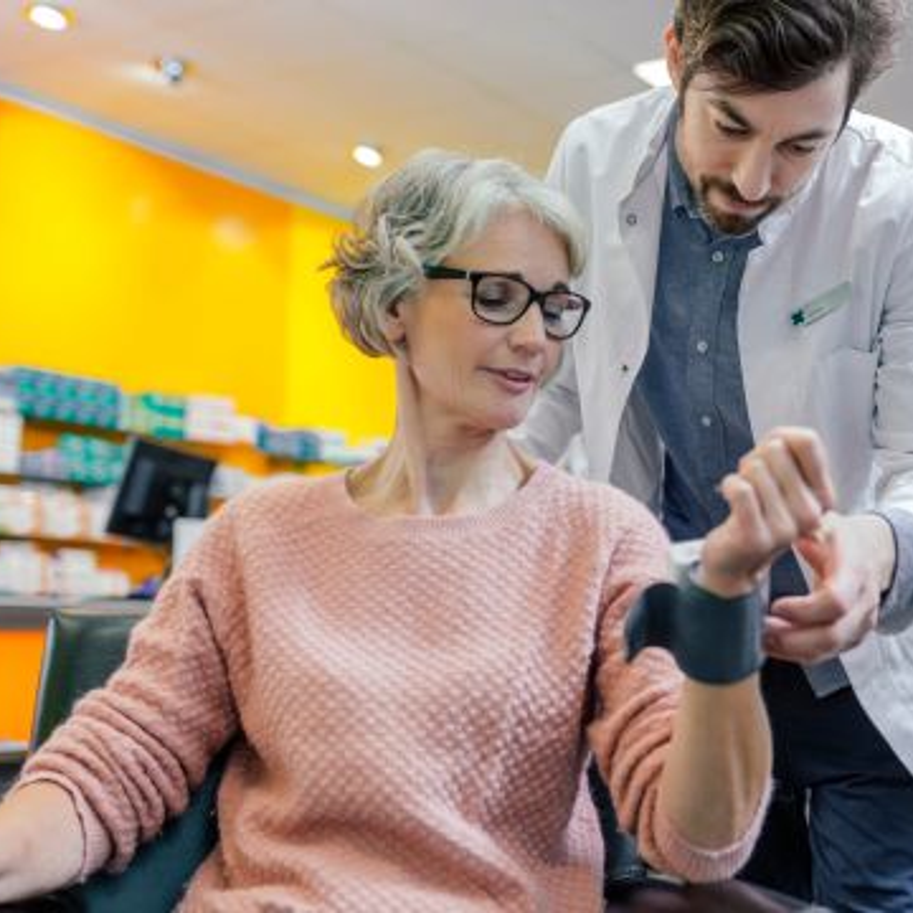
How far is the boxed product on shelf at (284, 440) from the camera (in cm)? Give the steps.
Edges: (255, 439), (320, 448)
True size ~ 37.9 cm
Size in pixels = sqrt((320 - 255)**2 + (448 - 439)**2) = 66 px
Focal length ~ 1450 px
Depth = focal length * true size / size in pixels = 1450 * 37.9 / 66 = 832.7 cm
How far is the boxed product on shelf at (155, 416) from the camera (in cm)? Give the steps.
Edges: (124, 416), (186, 416)
True size ~ 32.7 cm
Size in pixels = 186 - 124 = 62 px
Depth = focal length * true size / size in pixels = 1450 * 32.7 / 62 = 764.8 cm
